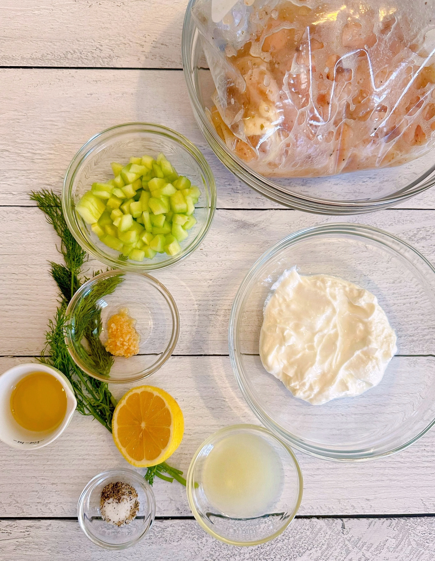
**Question:** Would you mind estimating how wide the small glass bowl @ <121, 153> is, in centimetres? Use a full sentence.
**Answer:** A grasp on the small glass bowl @ <121, 153> requires a jaw opening of about 11.9 cm.

**Question:** What's the minimum gripper opening that fits around the halved lemon @ <147, 426>, in centimetres? Use a full sentence.
**Answer:** From the image, the width of the halved lemon @ <147, 426> is estimated at 6.1 cm.

**Question:** the minced garlic @ <122, 335> how wide
Answer in centimetres. Use a full sentence.
**Answer:** The real width of the minced garlic @ <122, 335> is roughly 2.4 cm.

**Question:** Looking at the glass bowl of diced cucumber @ <138, 197>, how wide is it, in centimetres? Use a full sentence.
**Answer:** From the image, the width of the glass bowl of diced cucumber @ <138, 197> is estimated at 11.7 cm.

**Question:** How long is the minced garlic @ <122, 335> at its longest point, in centimetres? Tell me briefly.
**Answer:** At its longest, the minced garlic @ <122, 335> measures roughly 3.9 cm.

**Question:** What is the maximum extent of the fresh dill sprig @ <55, 335>, in centimetres? Use a full sentence.
**Answer:** At its longest, the fresh dill sprig @ <55, 335> measures roughly 24.5 cm.

**Question:** how far apart the glass bowl of diced cucumber @ <138, 197> and the minced garlic @ <122, 335>
Answer in centimetres. Use a full sentence.
**Answer:** In the real scene, the glass bowl of diced cucumber @ <138, 197> and the minced garlic @ <122, 335> are separated by 10.8 cm, point to point.

**Question:** Tell me if the glass bowl of lemon juice @ <244, 485> is wider than 4 cm.
**Answer:** yes

